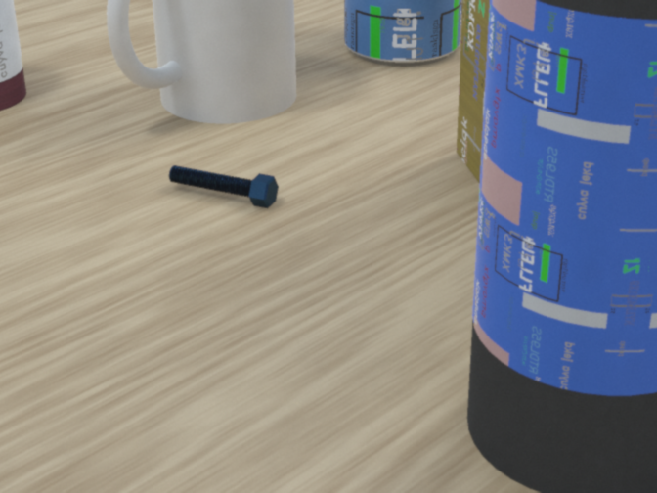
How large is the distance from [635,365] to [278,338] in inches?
5.76

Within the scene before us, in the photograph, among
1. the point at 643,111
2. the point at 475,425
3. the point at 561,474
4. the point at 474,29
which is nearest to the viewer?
the point at 643,111

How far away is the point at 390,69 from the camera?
661 millimetres

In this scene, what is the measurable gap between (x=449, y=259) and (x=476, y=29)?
0.106 meters

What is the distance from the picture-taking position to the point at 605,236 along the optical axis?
31.3 cm

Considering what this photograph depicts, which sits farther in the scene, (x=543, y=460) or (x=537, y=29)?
(x=543, y=460)

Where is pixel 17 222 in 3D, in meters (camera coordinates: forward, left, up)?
(0.514, 0.131, 0.010)

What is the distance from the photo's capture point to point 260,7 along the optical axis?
1.893 ft

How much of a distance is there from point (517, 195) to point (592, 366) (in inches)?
2.10

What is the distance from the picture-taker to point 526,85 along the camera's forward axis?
0.307 metres

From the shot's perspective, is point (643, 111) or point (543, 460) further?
point (543, 460)

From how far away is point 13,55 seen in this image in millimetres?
613

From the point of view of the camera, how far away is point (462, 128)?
0.553 m

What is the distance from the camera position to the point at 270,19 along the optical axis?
0.584 m

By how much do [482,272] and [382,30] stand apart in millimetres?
326

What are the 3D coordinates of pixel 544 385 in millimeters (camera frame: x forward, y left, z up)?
(343, -62, -40)

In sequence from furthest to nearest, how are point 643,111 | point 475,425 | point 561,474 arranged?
point 475,425, point 561,474, point 643,111

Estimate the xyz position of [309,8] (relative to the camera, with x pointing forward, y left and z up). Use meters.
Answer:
(0.752, 0.012, 0.148)

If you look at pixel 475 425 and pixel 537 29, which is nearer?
pixel 537 29

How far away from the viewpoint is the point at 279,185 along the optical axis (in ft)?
1.775

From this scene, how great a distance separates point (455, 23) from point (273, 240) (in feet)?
0.742

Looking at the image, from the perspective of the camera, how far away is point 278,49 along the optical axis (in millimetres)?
595

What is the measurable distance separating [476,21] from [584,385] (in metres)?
0.225
